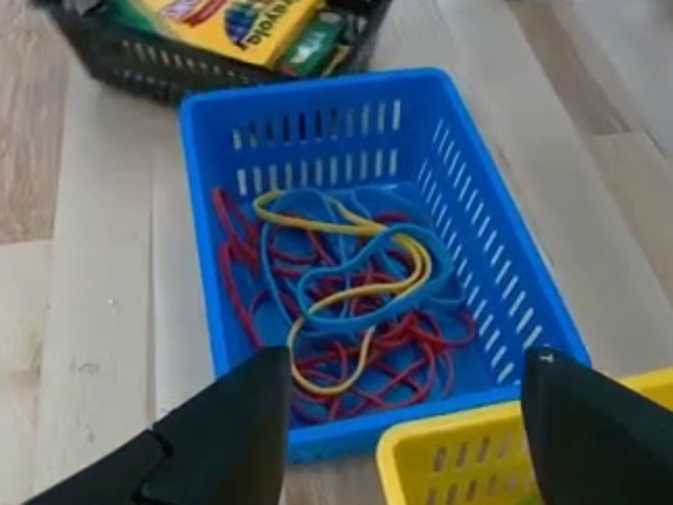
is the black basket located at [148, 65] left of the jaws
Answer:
Yes.
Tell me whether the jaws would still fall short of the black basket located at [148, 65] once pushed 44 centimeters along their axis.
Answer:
No.
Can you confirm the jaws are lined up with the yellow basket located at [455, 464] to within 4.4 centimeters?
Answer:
No.
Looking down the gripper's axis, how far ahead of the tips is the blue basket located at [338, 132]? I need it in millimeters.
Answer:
Approximately 202 millimeters.
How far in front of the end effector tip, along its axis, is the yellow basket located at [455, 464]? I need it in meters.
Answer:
Approximately 0.078 meters.
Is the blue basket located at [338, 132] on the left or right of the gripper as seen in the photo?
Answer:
Left.
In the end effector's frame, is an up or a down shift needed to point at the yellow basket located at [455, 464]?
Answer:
Down.
